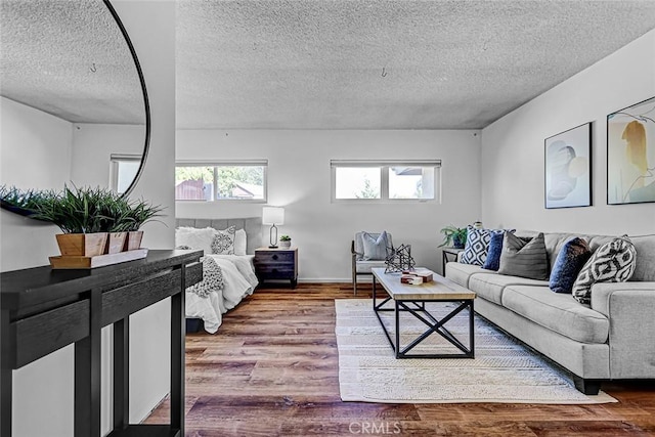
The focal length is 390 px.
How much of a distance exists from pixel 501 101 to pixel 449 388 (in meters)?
3.66

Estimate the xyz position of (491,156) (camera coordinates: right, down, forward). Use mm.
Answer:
(2450, -931, 5797)

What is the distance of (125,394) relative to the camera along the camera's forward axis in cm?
166

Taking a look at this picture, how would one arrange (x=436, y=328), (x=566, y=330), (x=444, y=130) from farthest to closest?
(x=444, y=130), (x=436, y=328), (x=566, y=330)

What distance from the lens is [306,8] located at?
2.59 m

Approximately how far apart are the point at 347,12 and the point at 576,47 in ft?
6.47

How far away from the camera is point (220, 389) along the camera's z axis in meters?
2.30

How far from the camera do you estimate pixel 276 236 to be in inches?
242

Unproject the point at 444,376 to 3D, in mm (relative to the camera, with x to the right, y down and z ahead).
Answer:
(750, 1009, 2488)

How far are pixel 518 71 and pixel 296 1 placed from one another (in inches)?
91.8

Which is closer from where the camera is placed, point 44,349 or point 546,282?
point 44,349

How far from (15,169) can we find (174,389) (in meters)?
1.00

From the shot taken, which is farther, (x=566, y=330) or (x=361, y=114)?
(x=361, y=114)

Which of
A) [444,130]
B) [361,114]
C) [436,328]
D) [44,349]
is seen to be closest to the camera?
[44,349]

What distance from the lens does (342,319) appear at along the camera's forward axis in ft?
12.6

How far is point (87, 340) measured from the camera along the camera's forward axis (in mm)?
930

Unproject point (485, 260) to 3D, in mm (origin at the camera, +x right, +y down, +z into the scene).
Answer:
(1724, 457, 4238)

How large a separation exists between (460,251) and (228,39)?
11.9 ft

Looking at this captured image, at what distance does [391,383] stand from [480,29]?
2.55m

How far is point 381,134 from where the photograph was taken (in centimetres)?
616

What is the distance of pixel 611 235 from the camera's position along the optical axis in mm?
3309

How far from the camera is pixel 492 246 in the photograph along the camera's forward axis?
4117 millimetres

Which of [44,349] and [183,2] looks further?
[183,2]
